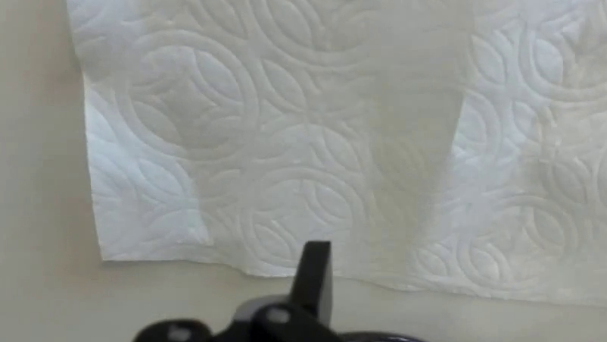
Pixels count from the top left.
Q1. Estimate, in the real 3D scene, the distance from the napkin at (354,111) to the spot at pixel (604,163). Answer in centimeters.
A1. 11.3 centimeters

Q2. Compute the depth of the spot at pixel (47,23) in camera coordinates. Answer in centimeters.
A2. Roughly 23.6 centimeters.

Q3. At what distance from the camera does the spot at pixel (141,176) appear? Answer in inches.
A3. The depth is 10.4 inches.

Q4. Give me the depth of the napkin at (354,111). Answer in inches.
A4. I'd estimate 9.3 inches.

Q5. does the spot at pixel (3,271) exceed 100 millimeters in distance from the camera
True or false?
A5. True.

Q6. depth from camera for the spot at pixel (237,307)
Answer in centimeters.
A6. I'd estimate 29.3 centimeters.

